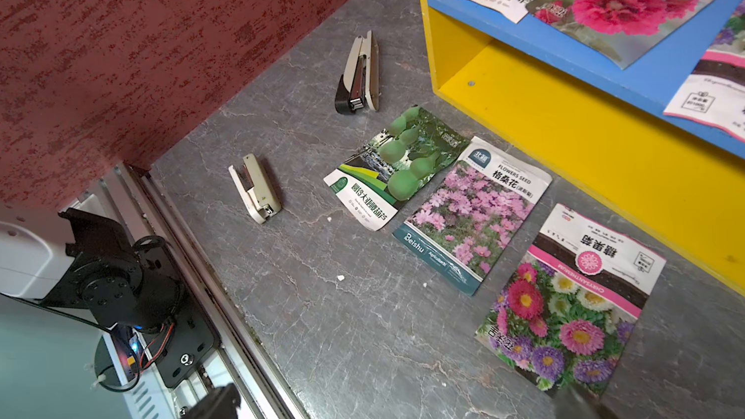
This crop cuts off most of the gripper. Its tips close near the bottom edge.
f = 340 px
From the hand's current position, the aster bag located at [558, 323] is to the right.
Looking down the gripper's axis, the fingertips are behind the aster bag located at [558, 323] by 19.0 centimetres.
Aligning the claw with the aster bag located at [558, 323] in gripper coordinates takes 16.3 centimetres to the right and 14.9 centimetres down.
